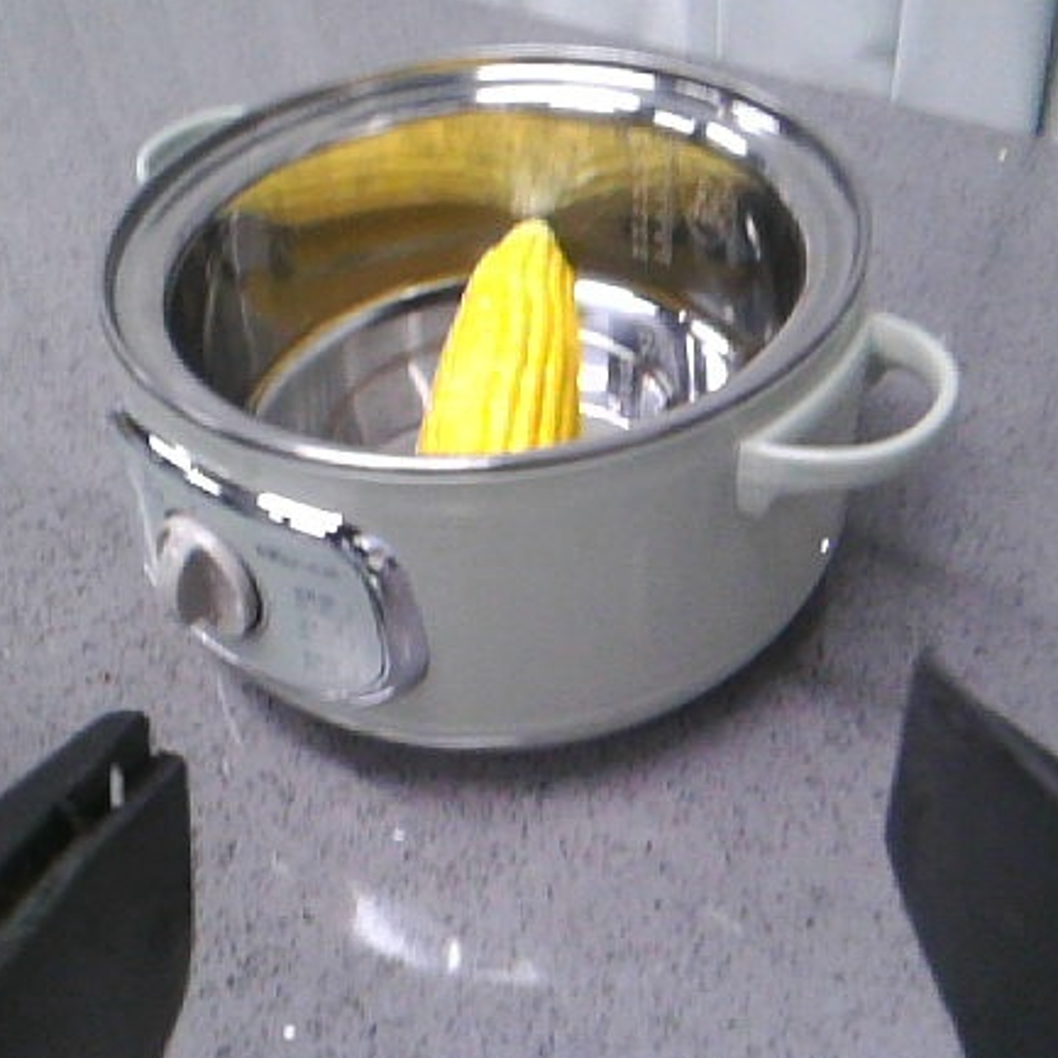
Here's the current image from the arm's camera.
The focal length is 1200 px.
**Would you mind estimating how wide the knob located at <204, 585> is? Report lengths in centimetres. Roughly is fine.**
4 centimetres.

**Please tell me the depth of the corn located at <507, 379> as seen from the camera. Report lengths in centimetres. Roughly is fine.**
38 centimetres.

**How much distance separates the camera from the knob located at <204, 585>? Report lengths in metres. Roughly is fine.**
0.34 metres.

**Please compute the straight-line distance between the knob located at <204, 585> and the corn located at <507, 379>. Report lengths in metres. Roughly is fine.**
0.11 metres.

